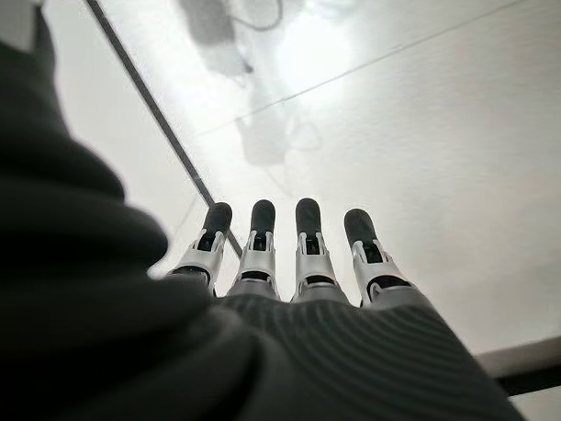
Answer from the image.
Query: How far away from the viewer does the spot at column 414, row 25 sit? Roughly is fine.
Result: 0.50 meters
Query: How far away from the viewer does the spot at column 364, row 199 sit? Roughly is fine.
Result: 0.68 meters
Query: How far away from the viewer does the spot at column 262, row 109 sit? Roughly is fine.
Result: 0.58 meters
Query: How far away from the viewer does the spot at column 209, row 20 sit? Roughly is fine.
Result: 0.49 meters
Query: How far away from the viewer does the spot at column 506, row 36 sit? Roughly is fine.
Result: 0.50 meters
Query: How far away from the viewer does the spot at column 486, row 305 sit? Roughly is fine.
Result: 0.86 meters
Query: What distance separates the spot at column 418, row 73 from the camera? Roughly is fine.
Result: 0.54 meters
